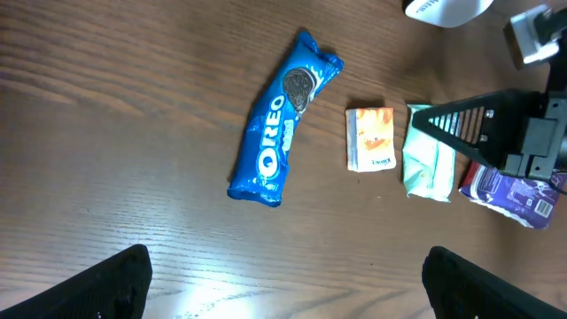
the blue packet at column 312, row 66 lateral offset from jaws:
right: 2.8 centimeters
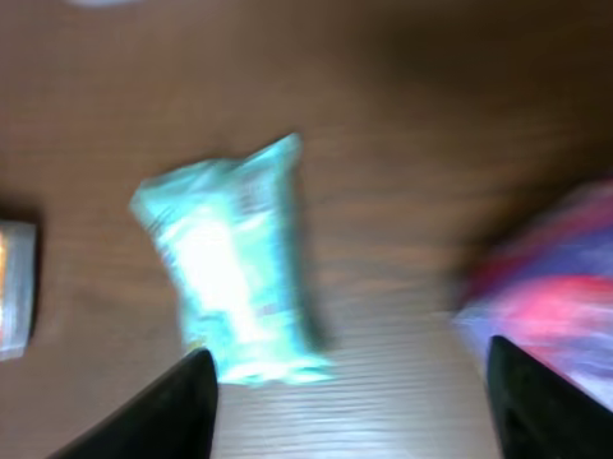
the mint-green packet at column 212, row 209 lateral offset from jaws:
left: 6.4 centimeters
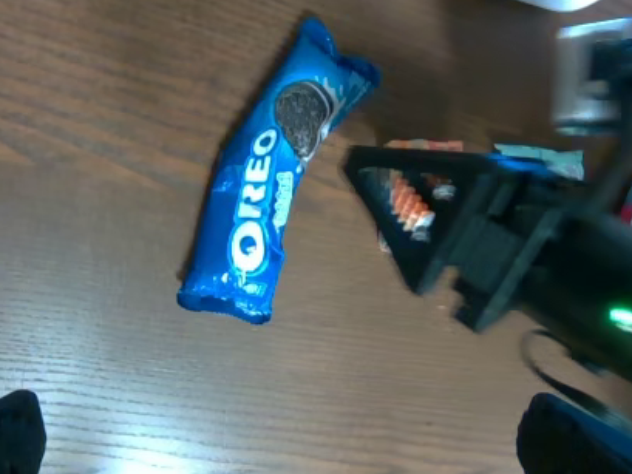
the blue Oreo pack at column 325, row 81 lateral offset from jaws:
right: 2.8 centimeters
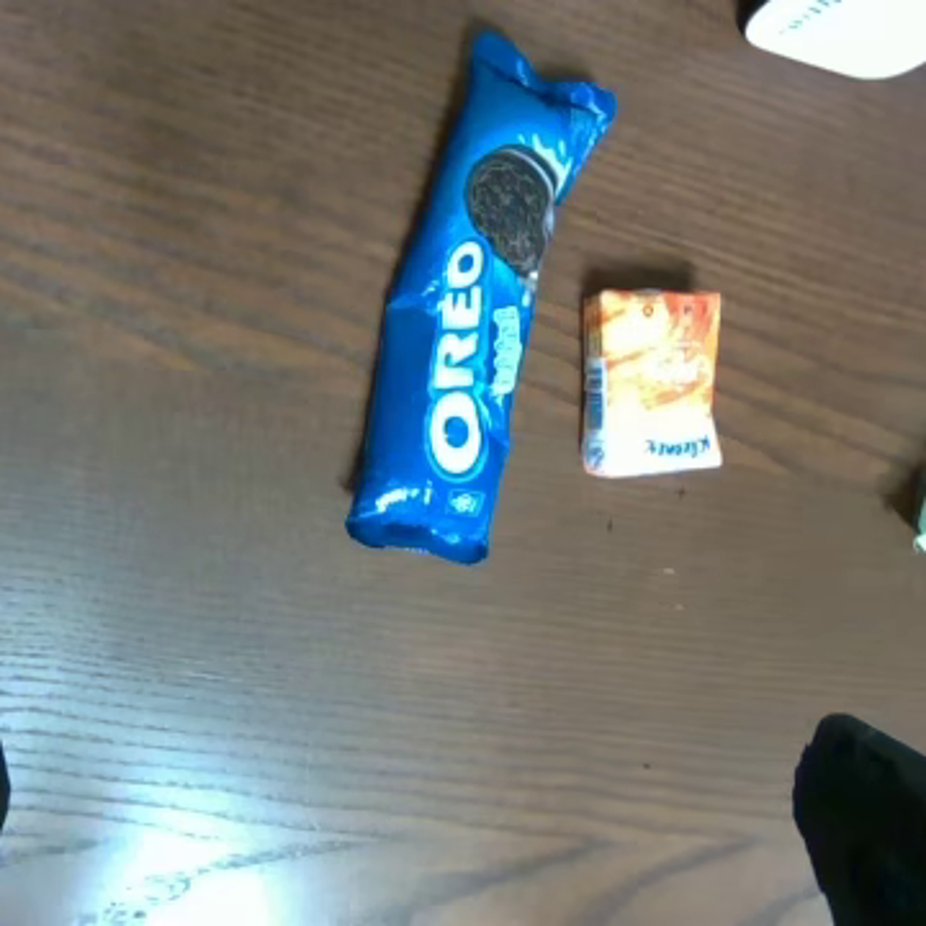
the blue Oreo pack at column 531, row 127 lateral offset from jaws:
right: 4.9 centimeters
